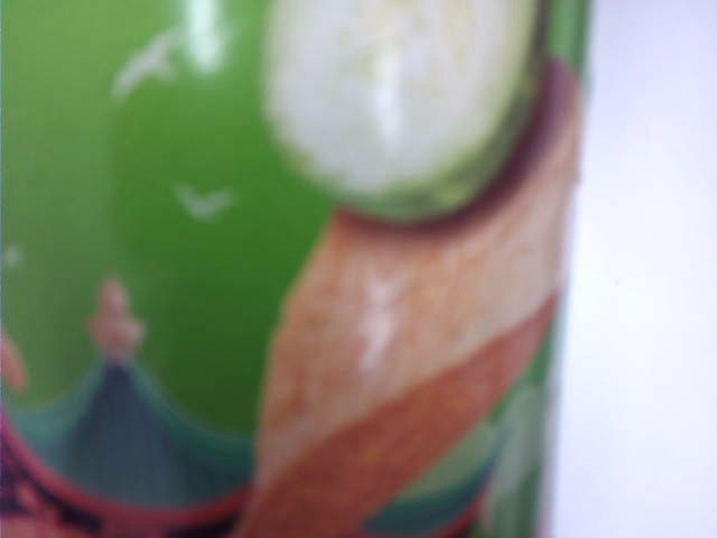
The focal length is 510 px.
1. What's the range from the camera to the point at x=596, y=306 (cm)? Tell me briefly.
In camera coordinates, the point at x=596, y=306 has a depth of 26.7 cm.
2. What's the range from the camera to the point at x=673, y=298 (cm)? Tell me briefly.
In camera coordinates, the point at x=673, y=298 has a depth of 25.6 cm.
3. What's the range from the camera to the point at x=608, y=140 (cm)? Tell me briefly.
In camera coordinates, the point at x=608, y=140 has a depth of 27.6 cm.
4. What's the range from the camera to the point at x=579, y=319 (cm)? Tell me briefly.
In camera coordinates, the point at x=579, y=319 has a depth of 26.8 cm.
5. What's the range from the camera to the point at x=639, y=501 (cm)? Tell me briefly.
In camera coordinates, the point at x=639, y=501 has a depth of 24.9 cm.
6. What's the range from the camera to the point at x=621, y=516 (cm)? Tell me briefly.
In camera coordinates, the point at x=621, y=516 has a depth of 25.1 cm.
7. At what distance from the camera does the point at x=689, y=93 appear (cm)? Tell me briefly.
The distance between the lens and the point at x=689, y=93 is 26.7 cm.
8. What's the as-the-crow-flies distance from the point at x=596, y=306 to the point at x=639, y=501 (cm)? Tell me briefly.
The straight-line distance between the point at x=596, y=306 and the point at x=639, y=501 is 9.7 cm.
